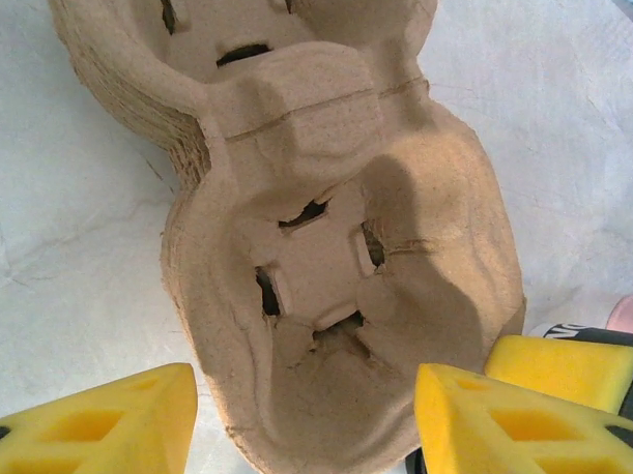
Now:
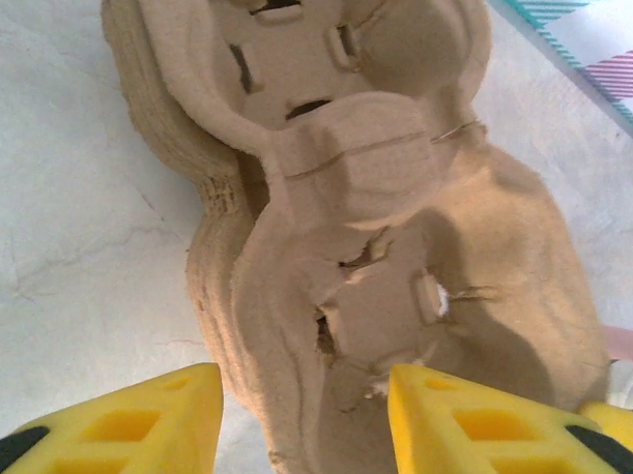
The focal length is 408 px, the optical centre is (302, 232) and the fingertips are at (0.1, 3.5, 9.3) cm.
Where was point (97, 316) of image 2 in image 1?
[103, 301]
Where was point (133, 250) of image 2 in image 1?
[140, 226]
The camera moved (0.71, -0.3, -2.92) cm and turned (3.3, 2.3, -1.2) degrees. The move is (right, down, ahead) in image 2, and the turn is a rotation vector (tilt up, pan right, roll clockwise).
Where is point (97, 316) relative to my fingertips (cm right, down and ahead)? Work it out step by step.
Same point in image 1: (103, 301)
Lens distortion: small
With the camera's turn undone = (103, 301) rotated by (-3.3, -2.3, 1.2) degrees = (78, 323)
Disparity in x = 78 - 97 = -19 px
Pixels from centre = 78 - 302 = -224 px
Depth = (focal length · move right - pixels from centre · move ahead) / disparity = (408 · 0.71 - (-224) · (-2.92)) / (-19) = (289.68 - 654.08) / (-19) = -364.4 / (-19) = 19.2 cm
Right of the camera = (x - centre x) · depth / focal length = (97 - 302) · 19.2 / 408 = -9.6 cm
Down from the camera = (y - centre y) · depth / focal length = (316 - 232) · 19.2 / 408 = 4.0 cm
From the fingertips = (right, down, depth) - fingertips = (-9.6, 4.0, 19.2) - (0.1, 3.5, 9.3) = (-9.7, 0.5, 9.9) cm
Between the fingers? no
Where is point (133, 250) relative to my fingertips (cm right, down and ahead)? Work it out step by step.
Same point in image 1: (140, 226)
Lens distortion: small, but the parallax is too slight for a reliable depth
Depth ≈ 20.3 cm
Right of the camera = (x - centre x) · depth / focal length = (133 - 302) · 20.3 / 408 = -8.4 cm
Down from the camera = (y - centre y) · depth / focal length = (250 - 232) · 20.3 / 408 = 0.9 cm
From the fingertips = (right, down, depth) - fingertips = (-8.4, 0.9, 20.3) - (0.1, 3.5, 9.3) = (-8.5, -2.6, 11.0) cm
Between the fingers? no
